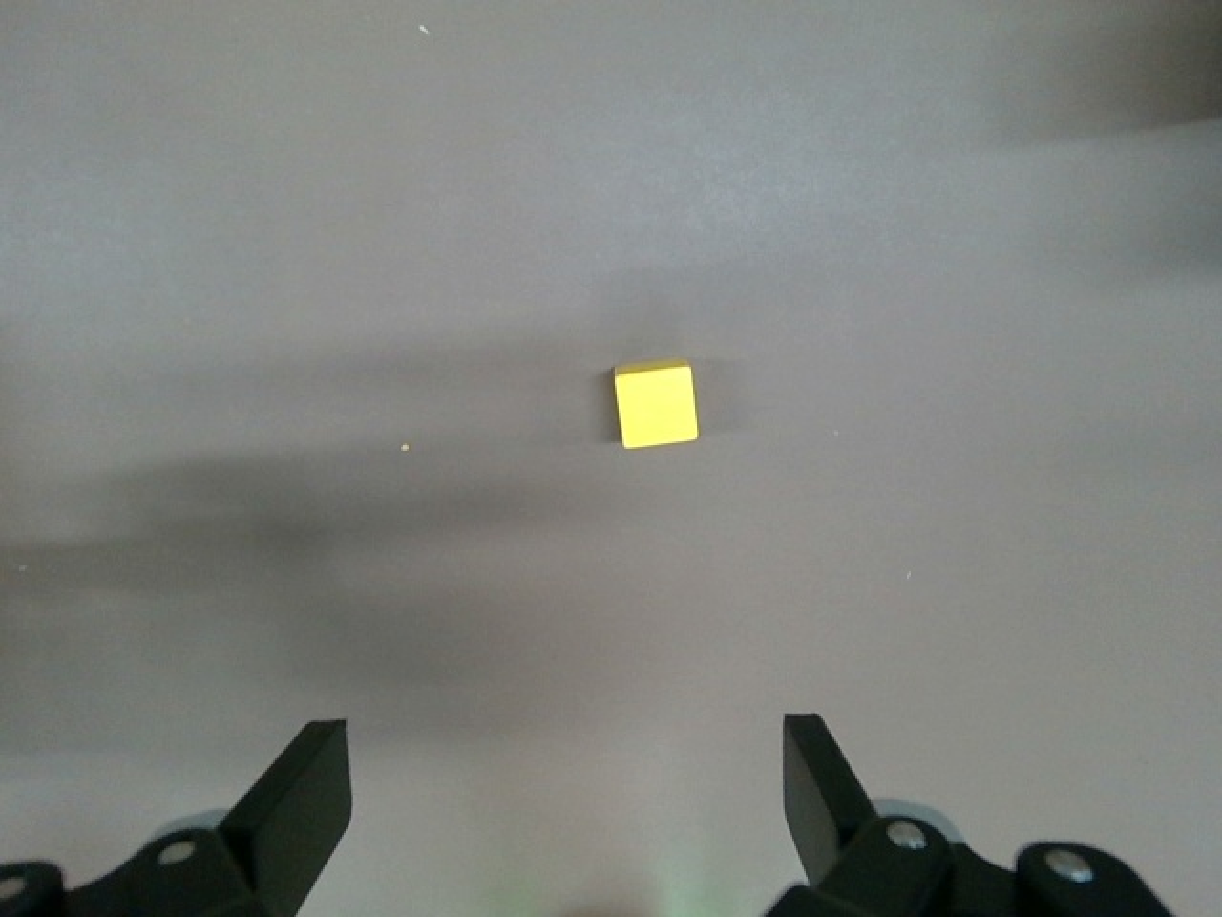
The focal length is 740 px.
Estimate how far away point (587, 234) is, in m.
0.498
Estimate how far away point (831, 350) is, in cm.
51.9
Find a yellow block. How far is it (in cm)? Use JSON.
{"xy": [655, 392], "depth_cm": 48.2}
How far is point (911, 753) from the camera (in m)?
0.608
